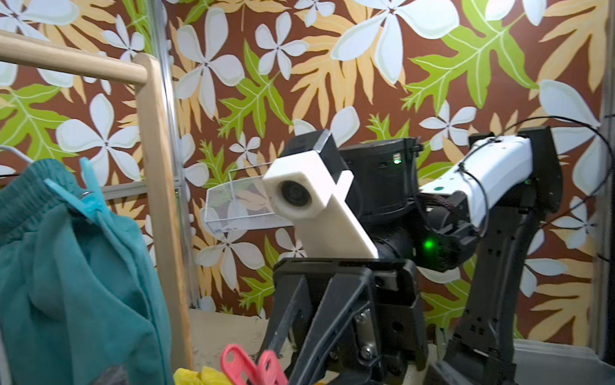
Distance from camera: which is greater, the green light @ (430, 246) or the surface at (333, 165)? The green light @ (430, 246) is the farther one.
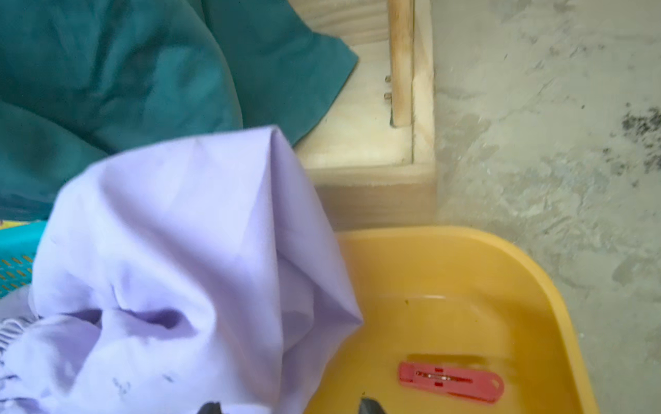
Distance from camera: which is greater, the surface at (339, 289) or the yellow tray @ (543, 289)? The yellow tray @ (543, 289) is the farther one.
